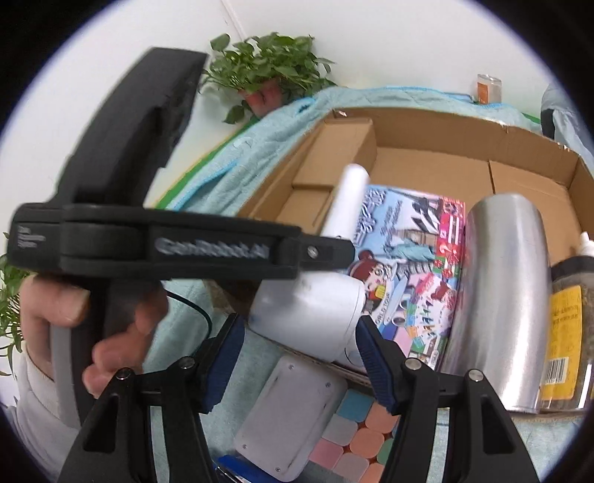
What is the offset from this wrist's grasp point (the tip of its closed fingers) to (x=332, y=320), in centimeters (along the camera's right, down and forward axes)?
(1.8, 0.4, 0.1)

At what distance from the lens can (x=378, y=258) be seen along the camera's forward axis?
19.5 cm

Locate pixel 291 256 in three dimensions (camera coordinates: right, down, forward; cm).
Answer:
(-0.4, 0.2, 9.9)

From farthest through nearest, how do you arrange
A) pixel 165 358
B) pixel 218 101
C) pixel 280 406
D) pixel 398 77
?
pixel 218 101
pixel 398 77
pixel 165 358
pixel 280 406

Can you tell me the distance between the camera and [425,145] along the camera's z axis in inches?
12.24

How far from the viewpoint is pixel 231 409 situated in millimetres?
184

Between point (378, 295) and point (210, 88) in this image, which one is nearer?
point (378, 295)

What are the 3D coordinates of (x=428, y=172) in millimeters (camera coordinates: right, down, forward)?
(194, -121, 287)

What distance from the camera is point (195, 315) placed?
272 millimetres

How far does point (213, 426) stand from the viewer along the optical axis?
0.17 m

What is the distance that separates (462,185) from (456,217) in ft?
0.39

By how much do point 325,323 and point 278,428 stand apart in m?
0.12

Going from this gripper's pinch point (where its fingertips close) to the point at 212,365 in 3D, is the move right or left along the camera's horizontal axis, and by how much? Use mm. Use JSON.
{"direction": "left", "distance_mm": 34}

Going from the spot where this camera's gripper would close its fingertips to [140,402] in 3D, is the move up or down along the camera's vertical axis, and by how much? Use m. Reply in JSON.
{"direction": "down", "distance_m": 0.019}

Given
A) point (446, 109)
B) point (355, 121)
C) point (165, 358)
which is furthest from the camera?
point (446, 109)

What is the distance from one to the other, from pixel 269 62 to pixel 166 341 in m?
0.76

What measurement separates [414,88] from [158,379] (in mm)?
834

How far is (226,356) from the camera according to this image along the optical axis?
0.290ft

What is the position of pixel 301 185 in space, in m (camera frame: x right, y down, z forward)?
(0.001, -0.086, 0.284)

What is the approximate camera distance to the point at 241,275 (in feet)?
0.28

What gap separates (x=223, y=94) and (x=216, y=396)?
96.0 centimetres

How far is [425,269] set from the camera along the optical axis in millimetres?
171

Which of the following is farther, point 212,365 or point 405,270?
point 405,270

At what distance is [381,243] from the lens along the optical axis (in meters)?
0.20

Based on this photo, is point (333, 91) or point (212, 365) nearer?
point (212, 365)

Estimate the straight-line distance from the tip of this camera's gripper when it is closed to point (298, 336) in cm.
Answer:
1.8

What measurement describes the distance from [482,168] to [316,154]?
0.27 meters
